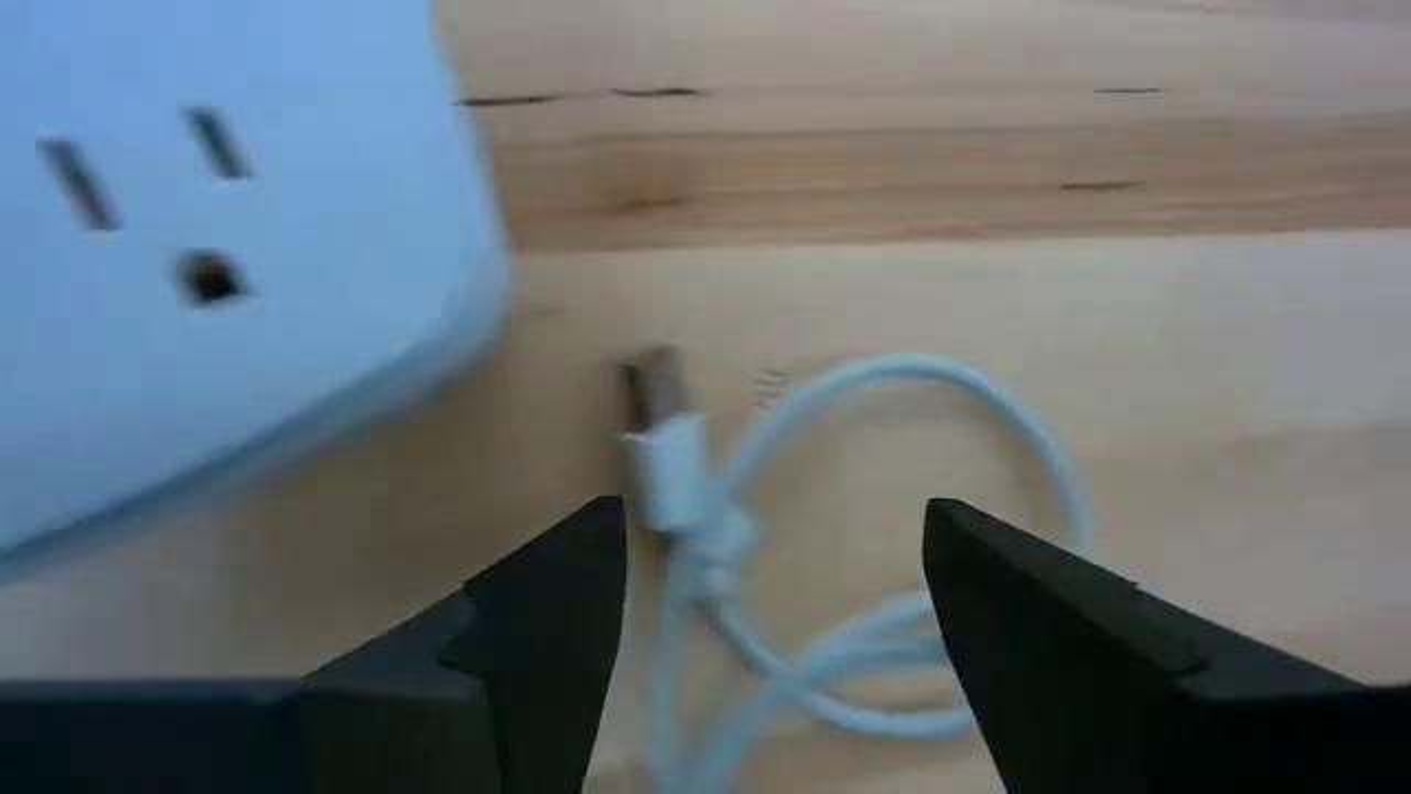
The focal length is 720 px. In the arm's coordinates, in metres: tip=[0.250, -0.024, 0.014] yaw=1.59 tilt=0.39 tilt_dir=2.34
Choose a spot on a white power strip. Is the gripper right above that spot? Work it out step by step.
White power strip: at (221, 243)
Spot straight below the gripper: (735, 499)
Offset right in the image ≈ -0.066 m
Offset up in the image ≈ 0.038 m
Image right, in the arm's axes = (cos(yaw), sin(yaw)) = (cos(1.59), sin(1.59)) = (-0.019, 1.000)
Image up, in the arm's axes = (-sin(yaw), cos(yaw)) = (-1.000, -0.019)
Move = offset right × image right + offset up × image up = -0.066 × (-0.019, 1.000) + 0.038 × (-1.000, -0.019) = (-0.037, -0.067) m
Target = tip + move = (0.250, -0.024) + (-0.037, -0.067) = (0.213, -0.091) m
Length of the move = √((-0.037)² + (-0.067)²) = 0.077 m
Lined up (within 0.02 m)? 0.077 ≥ 0.02, so no
